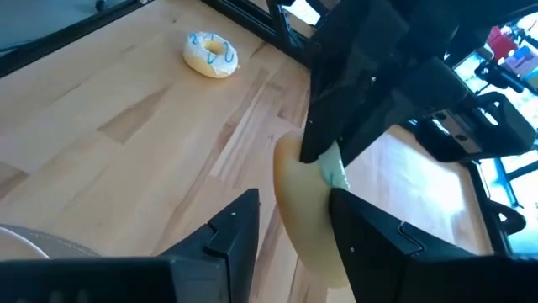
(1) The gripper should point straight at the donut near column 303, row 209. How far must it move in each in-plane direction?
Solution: Right 0.1 cm, down 0.6 cm.
